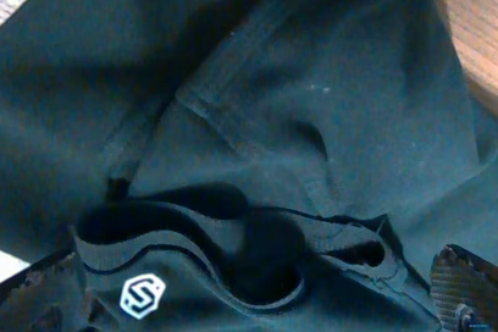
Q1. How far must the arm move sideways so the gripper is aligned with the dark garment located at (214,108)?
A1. Left: 17 mm

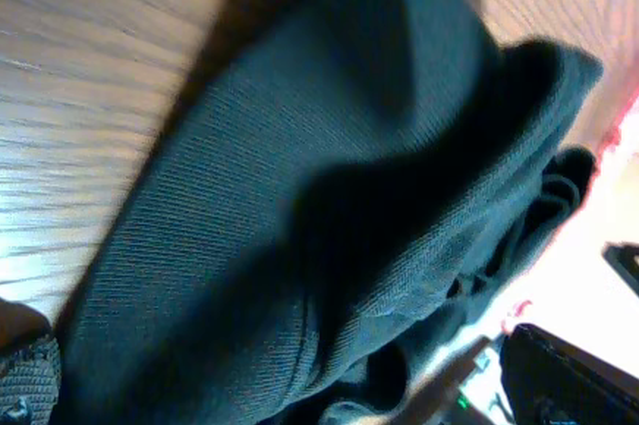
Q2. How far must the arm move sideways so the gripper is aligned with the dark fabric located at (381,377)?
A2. Right: 43 mm

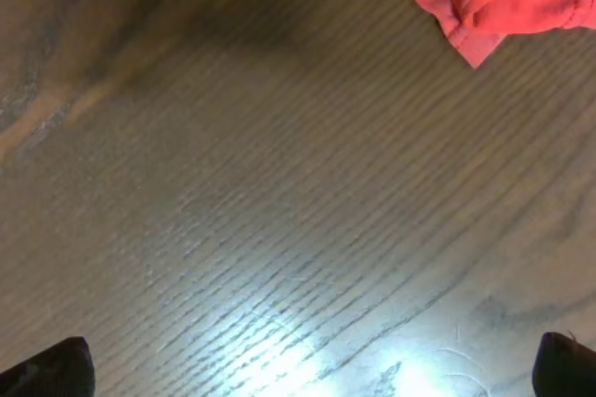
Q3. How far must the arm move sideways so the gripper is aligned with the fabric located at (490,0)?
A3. Right: 74 mm

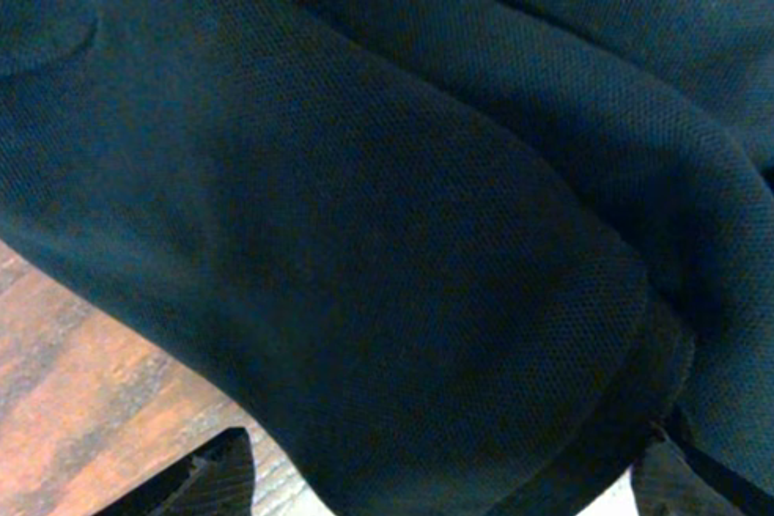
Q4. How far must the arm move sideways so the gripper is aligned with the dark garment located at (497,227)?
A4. Right: 10 mm

